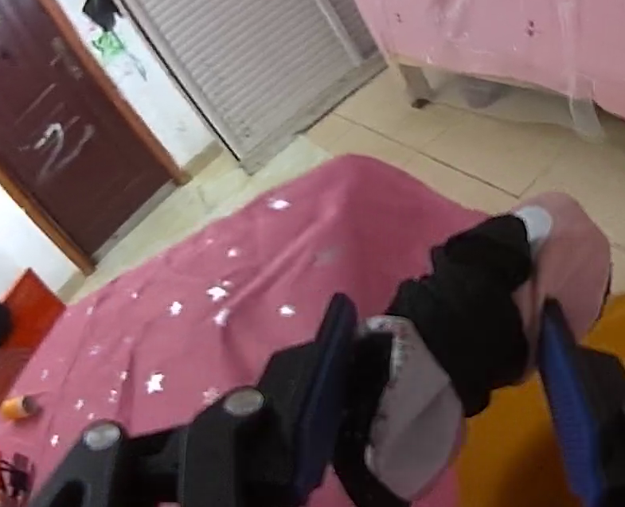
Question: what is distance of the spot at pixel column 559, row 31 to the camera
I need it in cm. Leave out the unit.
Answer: 91.3

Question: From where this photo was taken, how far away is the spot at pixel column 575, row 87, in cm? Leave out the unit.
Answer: 95.7

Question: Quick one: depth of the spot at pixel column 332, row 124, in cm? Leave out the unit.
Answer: 221.0

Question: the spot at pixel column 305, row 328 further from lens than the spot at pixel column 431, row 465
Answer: Yep.

